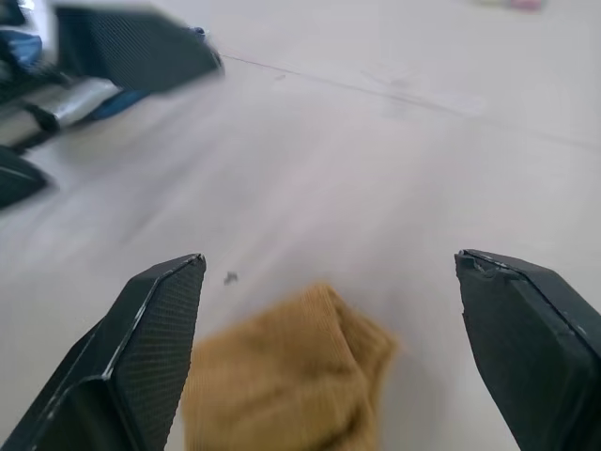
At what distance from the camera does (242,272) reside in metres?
0.210

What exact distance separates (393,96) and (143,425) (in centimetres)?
30.8

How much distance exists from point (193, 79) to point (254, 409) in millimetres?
129

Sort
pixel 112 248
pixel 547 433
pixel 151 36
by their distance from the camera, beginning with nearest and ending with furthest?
pixel 547 433 < pixel 151 36 < pixel 112 248

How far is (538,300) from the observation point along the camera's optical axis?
0.067m

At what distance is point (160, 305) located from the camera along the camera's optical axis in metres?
0.072

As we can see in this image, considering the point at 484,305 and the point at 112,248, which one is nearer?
the point at 484,305

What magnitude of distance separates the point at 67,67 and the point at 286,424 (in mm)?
163

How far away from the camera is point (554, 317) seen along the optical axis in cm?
6.3

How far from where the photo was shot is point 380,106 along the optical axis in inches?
12.01

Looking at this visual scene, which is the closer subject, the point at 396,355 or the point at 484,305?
the point at 484,305

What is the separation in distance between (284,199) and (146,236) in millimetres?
92

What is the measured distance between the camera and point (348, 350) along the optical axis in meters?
0.157

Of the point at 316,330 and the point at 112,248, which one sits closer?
the point at 316,330

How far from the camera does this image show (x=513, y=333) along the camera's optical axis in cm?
7.1

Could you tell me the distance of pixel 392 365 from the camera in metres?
0.158

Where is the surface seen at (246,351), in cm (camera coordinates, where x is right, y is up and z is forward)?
(-2.2, -5.7, 16.6)

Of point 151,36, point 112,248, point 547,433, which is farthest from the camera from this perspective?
point 112,248

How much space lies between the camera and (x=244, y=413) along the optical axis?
0.488ft

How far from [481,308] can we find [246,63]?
1.136 feet

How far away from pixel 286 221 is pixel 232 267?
0.046 meters

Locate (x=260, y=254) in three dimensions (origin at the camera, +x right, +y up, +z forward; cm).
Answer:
(-2.0, -1.7, 21.8)

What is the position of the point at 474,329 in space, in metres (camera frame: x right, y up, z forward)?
(0.043, -0.025, 0.087)
